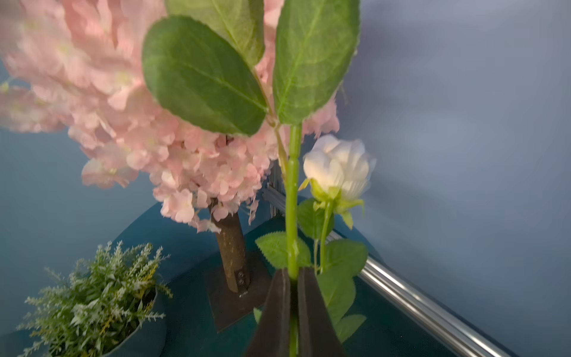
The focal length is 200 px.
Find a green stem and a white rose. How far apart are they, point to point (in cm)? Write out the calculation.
Green stem: pixel (328, 203), depth ≈ 18.1 cm
White rose: pixel (337, 162), depth ≈ 17.4 cm
Difference across the image ≈ 3.5 cm
Depth difference = 18.1 − 17.4 = 0.7 cm
Total distance = √(difference across the image² + depth difference²) = √(3.5² + 0.7²) = 3.6 cm
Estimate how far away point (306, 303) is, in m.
0.069
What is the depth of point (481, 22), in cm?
23.8
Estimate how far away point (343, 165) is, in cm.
17.5
